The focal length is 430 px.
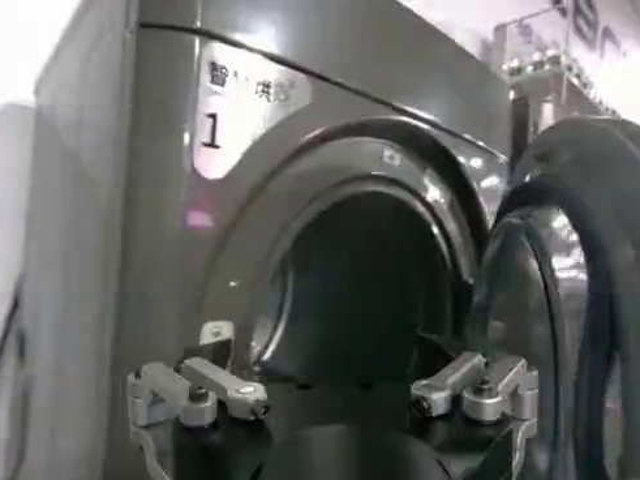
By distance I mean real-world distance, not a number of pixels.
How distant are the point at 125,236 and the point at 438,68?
51.6 cm

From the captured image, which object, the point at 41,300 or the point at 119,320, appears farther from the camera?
the point at 41,300

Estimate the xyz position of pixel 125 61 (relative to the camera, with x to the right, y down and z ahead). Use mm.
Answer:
(-179, -164, 391)

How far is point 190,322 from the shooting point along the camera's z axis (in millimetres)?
387

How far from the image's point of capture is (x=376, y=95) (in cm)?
55.4

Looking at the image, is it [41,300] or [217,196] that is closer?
[217,196]

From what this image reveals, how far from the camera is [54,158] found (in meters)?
0.65

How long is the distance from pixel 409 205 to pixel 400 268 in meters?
0.09

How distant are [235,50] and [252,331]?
10.97 inches

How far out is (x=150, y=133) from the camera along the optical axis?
1.235 feet

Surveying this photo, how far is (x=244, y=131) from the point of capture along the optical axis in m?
0.42

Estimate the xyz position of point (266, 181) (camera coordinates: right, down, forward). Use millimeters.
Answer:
(-55, -59, 440)

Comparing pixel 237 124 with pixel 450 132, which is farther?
pixel 450 132

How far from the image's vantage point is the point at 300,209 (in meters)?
0.47

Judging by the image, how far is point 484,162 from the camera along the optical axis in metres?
0.74

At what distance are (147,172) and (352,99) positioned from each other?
10.42 inches

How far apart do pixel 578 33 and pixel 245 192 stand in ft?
13.10

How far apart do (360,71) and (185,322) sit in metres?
0.36

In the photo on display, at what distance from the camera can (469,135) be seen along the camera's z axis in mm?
708

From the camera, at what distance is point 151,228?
372 millimetres

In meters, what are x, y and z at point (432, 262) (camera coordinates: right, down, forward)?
(0.173, 0.035, 0.670)
